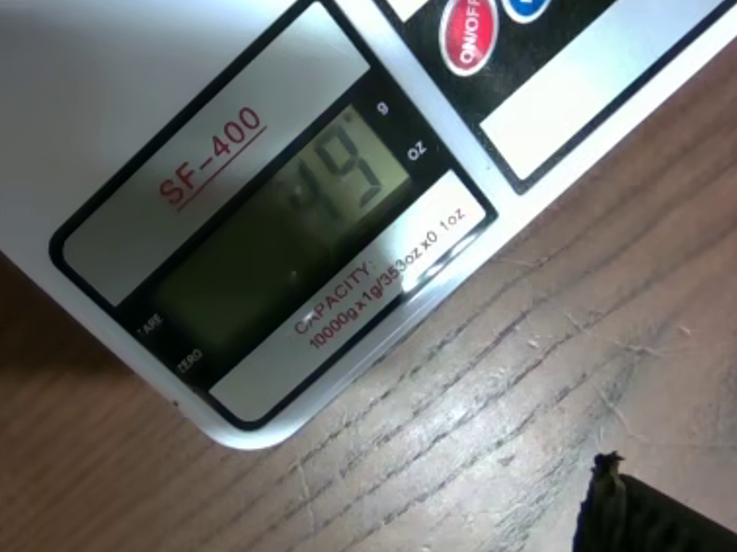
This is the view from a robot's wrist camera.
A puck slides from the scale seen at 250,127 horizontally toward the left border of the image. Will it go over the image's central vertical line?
No
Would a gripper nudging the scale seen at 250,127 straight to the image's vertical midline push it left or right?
Right
